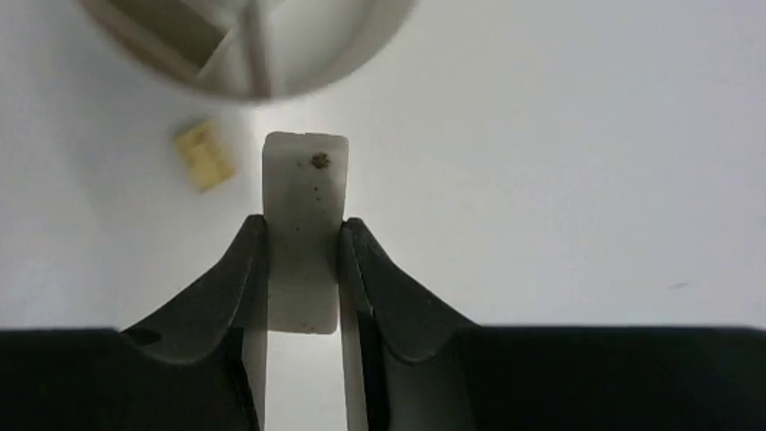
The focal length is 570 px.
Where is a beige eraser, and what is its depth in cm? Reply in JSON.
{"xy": [205, 154], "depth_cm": 29.3}
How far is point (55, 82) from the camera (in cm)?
28.3
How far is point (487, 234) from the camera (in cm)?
33.5
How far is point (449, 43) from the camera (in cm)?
31.8
